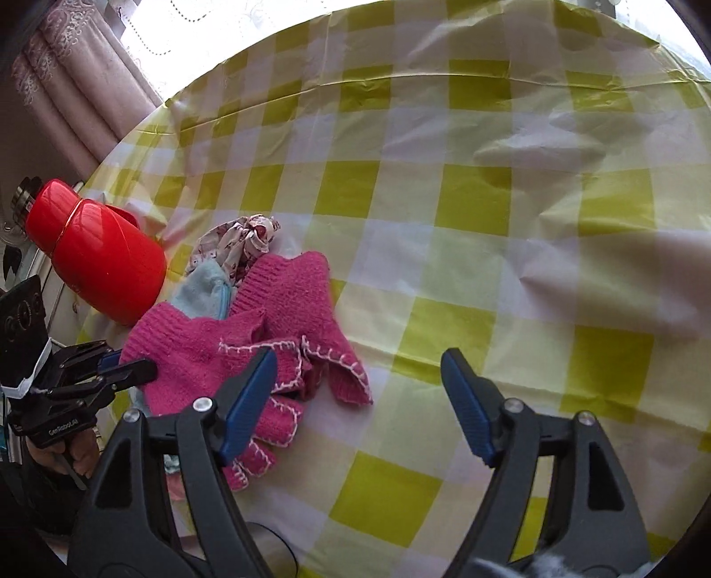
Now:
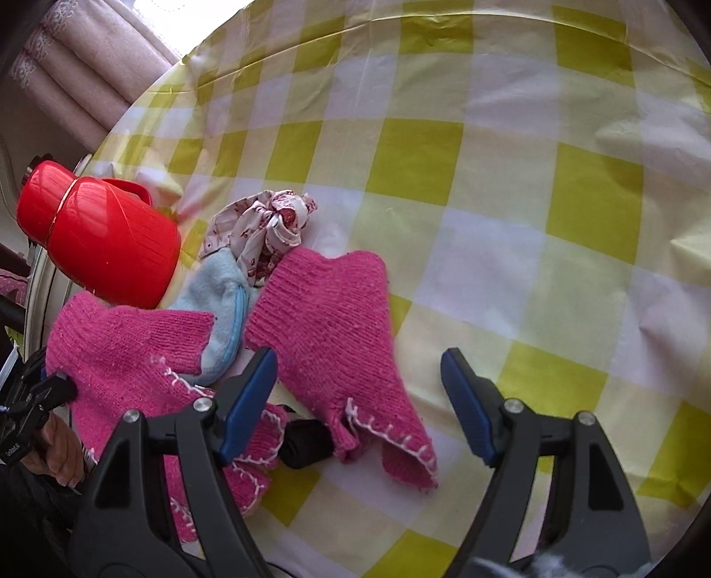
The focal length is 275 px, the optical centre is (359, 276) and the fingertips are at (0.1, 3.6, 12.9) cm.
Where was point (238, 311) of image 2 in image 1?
[223, 302]
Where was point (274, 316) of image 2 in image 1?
[251, 298]
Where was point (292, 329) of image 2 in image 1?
[264, 305]
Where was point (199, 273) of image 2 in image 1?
[191, 277]
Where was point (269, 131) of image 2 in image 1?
[243, 172]
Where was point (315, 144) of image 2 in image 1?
[278, 183]
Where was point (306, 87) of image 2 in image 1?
[272, 138]
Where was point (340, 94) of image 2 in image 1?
[297, 144]
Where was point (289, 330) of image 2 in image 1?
[262, 306]
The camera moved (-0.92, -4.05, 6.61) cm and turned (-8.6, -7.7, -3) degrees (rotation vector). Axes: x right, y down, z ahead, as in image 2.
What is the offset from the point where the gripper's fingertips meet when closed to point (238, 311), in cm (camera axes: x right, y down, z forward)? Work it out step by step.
Same point in image 1: (223, 302)
Lens distortion: small
With the camera's turn undone = (223, 302) rotated by (8.6, 7.7, 3) degrees = (266, 254)
Parallax in y = 254 − 311 = -57 px
Pixels from centre = 254 − 276 = -22 px
Depth = (focal length × move down − pixels from centre × move ahead) / parallax = (275 × (-4.05) − (-22) × 6.61) / (-57) = (-1113.75 − (-145.42)) / (-57) = -968.33 / (-57) = 17.0 cm
Right of the camera ≈ -8.1 cm
Down from the camera ≈ 2.4 cm
From the fingertips = (right, down, depth) − fingertips = (-8.1, 2.4, 17.0) − (0.1, 3.6, 12.9) = (-8.2, -1.2, 4.1) cm
Between the fingers? no
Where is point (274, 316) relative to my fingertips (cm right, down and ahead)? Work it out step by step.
Same point in image 1: (251, 298)
Lens distortion: small
With the camera's turn undone = (251, 298) rotated by (8.6, 7.7, 3) degrees = (292, 252)
Parallax in y = 252 − 316 = -64 px
Pixels from centre = 252 − 276 = -24 px
Depth = (focal length × move down − pixels from centre × move ahead) / parallax = (275 × (-4.05) − (-24) × 6.61) / (-64) = (-1113.75 − (-158.64)) / (-64) = -955.11 / (-64) = 14.9 cm
Right of the camera ≈ -4.8 cm
Down from the camera ≈ 2.3 cm
From the fingertips = (right, down, depth) − fingertips = (-4.8, 2.3, 14.9) − (0.1, 3.6, 12.9) = (-4.9, -1.3, 2.0) cm
Between the fingers? no
